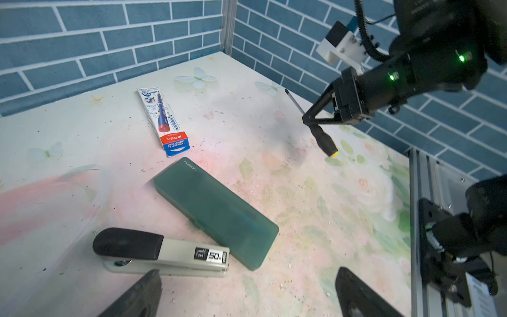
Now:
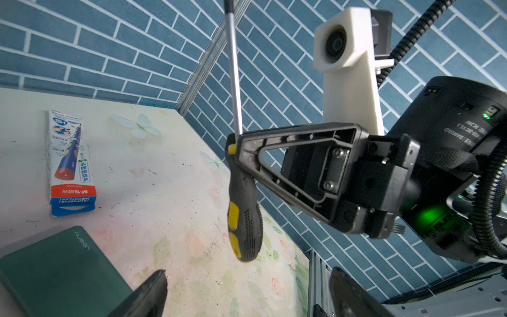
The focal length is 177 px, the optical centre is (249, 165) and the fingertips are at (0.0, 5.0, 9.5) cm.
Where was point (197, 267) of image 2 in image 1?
[278, 176]
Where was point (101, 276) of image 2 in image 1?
[210, 185]
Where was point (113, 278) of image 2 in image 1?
[218, 186]
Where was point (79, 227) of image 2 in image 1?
[185, 157]
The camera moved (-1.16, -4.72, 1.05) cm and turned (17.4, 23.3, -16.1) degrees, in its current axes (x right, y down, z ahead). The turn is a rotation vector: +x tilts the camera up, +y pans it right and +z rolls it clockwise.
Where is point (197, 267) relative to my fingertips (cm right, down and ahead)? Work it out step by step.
In image 1: (278, 176)
Lens distortion: small, but non-square pixels can throw off triangulation
Depth ≈ 31.3 cm
Right of the camera ≈ -9.1 cm
Down from the camera ≈ 16.7 cm
From the fingertips = (right, down, depth) − fingertips = (-9.1, 16.7, 31.3) − (0.0, 5.0, 9.5) = (-9.1, 11.7, 21.8) cm
Between the fingers? no
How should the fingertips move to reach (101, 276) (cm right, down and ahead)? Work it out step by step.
In image 1: (210, 185)
Lens distortion: small, but non-square pixels can throw off triangulation
Depth ≈ 20.3 cm
Right of the camera ≈ -17.0 cm
Down from the camera ≈ 11.8 cm
From the fingertips = (right, down, depth) − fingertips = (-17.0, 11.8, 20.3) − (0.0, 5.0, 9.5) = (-17.0, 6.8, 10.8) cm
Between the fingers? no
